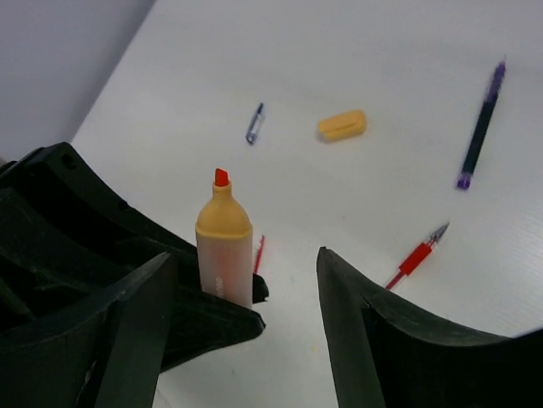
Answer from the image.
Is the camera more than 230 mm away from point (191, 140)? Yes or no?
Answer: Yes
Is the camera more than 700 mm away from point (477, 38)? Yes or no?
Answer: No
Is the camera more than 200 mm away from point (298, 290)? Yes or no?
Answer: Yes
